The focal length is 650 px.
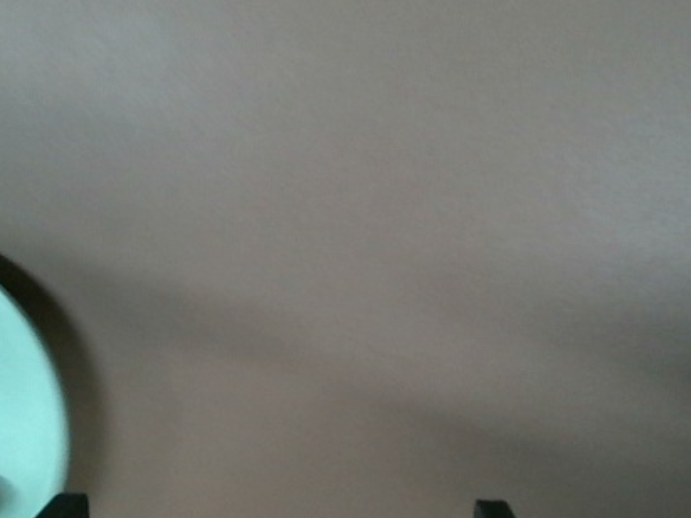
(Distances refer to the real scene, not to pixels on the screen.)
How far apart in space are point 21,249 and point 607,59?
0.300 m

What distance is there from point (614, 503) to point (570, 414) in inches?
2.08

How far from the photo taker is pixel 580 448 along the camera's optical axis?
1.063 feet

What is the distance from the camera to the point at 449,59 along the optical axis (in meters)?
0.306

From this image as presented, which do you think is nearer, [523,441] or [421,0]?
[421,0]

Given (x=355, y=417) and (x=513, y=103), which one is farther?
(x=355, y=417)

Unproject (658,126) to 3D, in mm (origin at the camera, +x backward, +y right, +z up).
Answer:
(-303, 142, 60)

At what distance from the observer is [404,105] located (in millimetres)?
310

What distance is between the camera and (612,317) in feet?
1.034

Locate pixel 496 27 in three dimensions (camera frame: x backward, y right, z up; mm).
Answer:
(-303, 69, 105)

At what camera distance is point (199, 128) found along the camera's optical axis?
1.041 feet

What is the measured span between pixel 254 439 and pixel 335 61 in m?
0.193

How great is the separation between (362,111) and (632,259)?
0.477 ft

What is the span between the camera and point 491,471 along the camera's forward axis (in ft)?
1.076

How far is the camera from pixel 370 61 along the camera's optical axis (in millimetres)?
308

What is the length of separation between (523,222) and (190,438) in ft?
0.659

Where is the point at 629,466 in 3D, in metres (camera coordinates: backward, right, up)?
(-0.324, 0.142, -0.104)

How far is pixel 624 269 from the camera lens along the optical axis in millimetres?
312

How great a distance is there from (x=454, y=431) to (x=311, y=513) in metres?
0.087

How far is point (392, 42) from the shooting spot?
1.006ft
